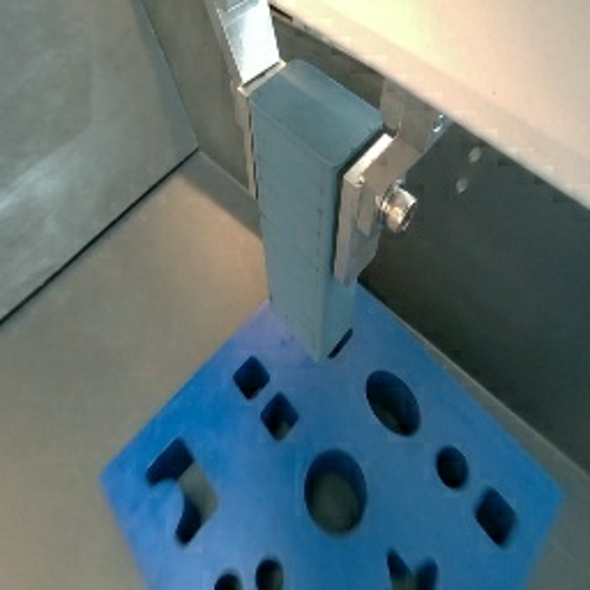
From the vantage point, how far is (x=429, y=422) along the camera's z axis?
0.26 m

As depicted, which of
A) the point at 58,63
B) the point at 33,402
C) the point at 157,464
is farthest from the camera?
the point at 58,63

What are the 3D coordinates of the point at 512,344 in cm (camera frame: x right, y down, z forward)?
(18.4, 3.1, 29.2)

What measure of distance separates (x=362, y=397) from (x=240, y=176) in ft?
0.87

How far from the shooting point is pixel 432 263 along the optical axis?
31.7 cm

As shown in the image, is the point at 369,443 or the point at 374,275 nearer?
the point at 369,443

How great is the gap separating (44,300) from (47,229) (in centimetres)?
6.0

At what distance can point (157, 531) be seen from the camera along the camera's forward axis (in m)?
0.24

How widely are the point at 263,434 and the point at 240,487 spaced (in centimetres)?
3.2

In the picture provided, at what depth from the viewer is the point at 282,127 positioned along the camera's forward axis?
0.12 meters

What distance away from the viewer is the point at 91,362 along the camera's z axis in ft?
1.14

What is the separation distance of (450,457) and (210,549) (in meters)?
0.17

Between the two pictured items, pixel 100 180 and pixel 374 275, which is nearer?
pixel 374 275

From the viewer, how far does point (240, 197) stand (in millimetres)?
439

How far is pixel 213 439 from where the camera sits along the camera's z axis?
0.26m

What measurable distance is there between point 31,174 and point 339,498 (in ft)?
1.32

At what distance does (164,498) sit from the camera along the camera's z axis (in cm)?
24.5

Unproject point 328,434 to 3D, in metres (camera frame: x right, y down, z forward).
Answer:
(0.029, 0.076, 0.261)

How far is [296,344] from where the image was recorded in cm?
29.3

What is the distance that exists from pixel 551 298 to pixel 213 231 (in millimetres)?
325

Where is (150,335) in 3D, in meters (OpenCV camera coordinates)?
(-0.137, 0.030, 0.359)

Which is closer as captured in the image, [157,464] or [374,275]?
[157,464]

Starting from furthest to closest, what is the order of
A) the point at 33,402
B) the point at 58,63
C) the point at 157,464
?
the point at 58,63 → the point at 33,402 → the point at 157,464
